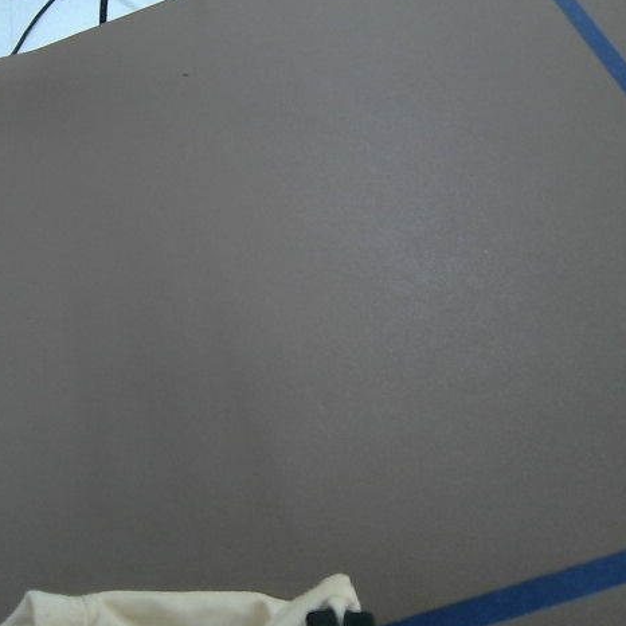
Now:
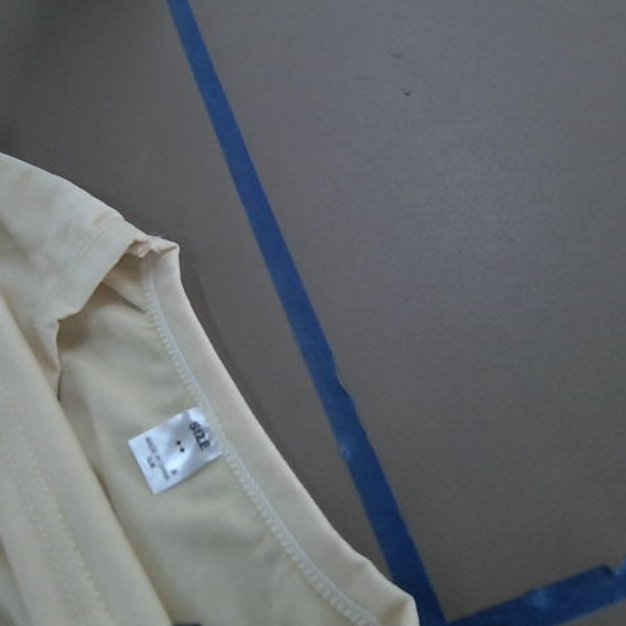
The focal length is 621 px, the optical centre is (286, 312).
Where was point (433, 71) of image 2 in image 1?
[55, 297]
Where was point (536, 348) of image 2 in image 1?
[33, 552]
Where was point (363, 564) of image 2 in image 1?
out of view
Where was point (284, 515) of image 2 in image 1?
out of view
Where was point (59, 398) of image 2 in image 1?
out of view
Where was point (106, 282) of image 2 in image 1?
out of view
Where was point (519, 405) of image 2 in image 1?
[4, 598]
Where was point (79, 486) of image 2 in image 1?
out of view
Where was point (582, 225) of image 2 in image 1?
[101, 449]
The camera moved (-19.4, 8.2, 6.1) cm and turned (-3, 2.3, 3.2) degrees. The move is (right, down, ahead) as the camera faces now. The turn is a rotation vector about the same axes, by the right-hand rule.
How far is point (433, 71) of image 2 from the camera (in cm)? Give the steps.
In image 1: (55, 297)
Lens distortion: small
With the camera's turn undone = (55, 297) rotated by (3, -2.3, -3.2) degrees = (24, 278)
Shift in x = 24 - 433 = -409 px
Pixels from centre = 24 - 286 = -262 px
Depth = (focal length * move right - pixels from centre * move ahead) / shift = (621 * (-19.4) - (-262) * 6.1) / (-409) = (-12047.4 - (-1598.2)) / (-409) = -10449.2 / (-409) = 25.5 cm
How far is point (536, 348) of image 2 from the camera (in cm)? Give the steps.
In image 1: (33, 552)
Lens distortion: small
With the camera's turn undone = (33, 552) rotated by (3, -2.3, -3.2) degrees = (22, 533)
Shift in x = 22 - 536 = -514 px
Pixels from centre = 22 - 286 = -264 px
Depth = (focal length * move right - pixels from centre * move ahead) / shift = (621 * (-19.4) - (-264) * 6.1) / (-514) = (-12047.4 - (-1610.4)) / (-514) = -10437 / (-514) = 20.3 cm
